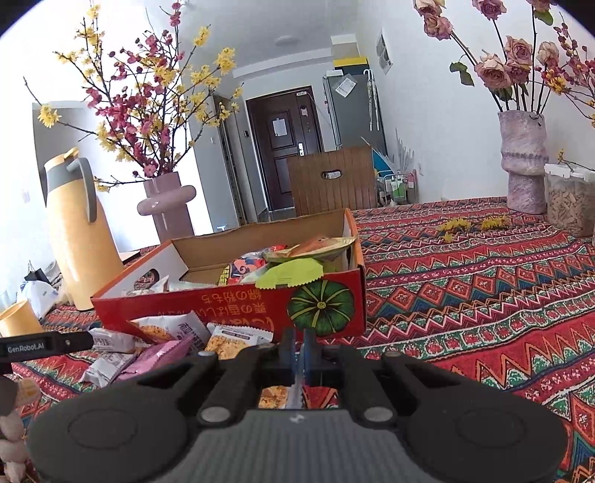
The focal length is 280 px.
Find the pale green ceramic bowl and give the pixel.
I don't see a pale green ceramic bowl.
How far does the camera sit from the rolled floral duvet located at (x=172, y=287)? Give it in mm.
The camera can't see the rolled floral duvet from here.
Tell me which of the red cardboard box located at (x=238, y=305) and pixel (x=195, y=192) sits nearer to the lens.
The red cardboard box located at (x=238, y=305) is closest.
